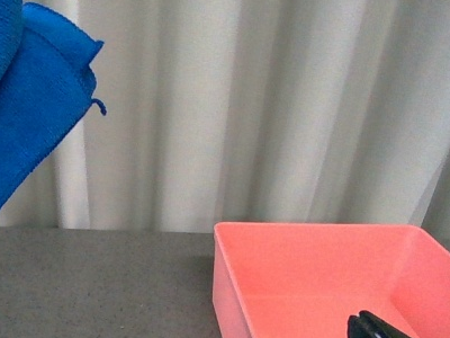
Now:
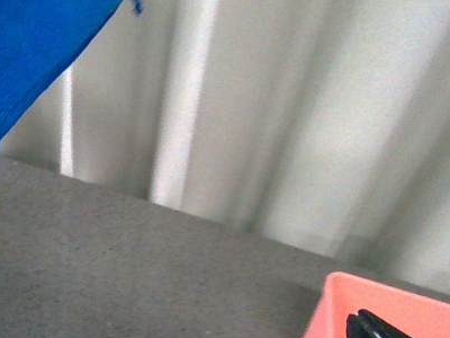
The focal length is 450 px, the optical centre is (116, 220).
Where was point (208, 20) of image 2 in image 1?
hidden
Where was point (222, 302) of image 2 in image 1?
[145, 282]
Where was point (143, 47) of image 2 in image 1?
hidden
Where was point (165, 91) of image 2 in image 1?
hidden
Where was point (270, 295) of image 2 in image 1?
[180, 268]
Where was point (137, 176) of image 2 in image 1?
[47, 211]
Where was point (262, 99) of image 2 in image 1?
[131, 121]
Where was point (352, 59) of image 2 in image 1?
[185, 77]
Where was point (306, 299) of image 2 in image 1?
[207, 264]
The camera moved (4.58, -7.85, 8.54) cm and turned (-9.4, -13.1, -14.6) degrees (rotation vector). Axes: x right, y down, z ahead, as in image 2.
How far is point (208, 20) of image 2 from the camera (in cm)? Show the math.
Same point in image 1: hidden, so can't triangulate
Depth ≈ 43.6 cm
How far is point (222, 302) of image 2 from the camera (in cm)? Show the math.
Same point in image 1: (145, 282)
Lens distortion: small
Corrected for the turn = (145, 282) rotated by (9.4, 13.1, 14.6) degrees = (242, 228)
Disparity in y = 228 − 302 = -74 px
Pixels from centre = 228 − 220 = 8 px
Depth = (focal length × move down − pixels from centre × move ahead) ÷ disparity = (450 × (-7.85) − 8 × 8.54) ÷ (-74) = (-3532.5 − 68.32) ÷ (-74) = -3600.82 ÷ (-74) = 48.7 cm
